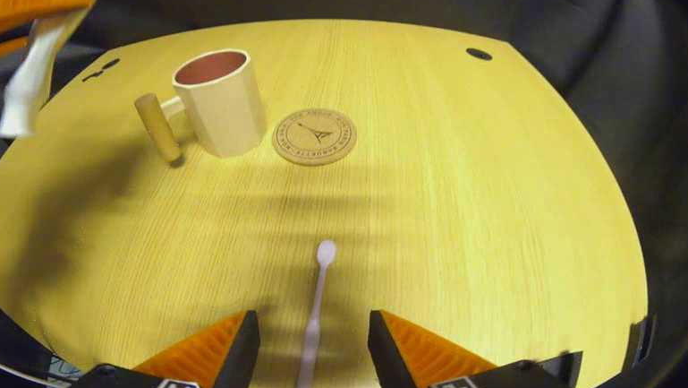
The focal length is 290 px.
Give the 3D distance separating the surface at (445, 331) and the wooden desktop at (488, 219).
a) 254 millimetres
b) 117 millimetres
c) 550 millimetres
b)
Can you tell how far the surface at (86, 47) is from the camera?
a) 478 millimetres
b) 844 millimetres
a)
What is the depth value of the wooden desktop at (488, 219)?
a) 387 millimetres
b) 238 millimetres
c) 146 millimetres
b)
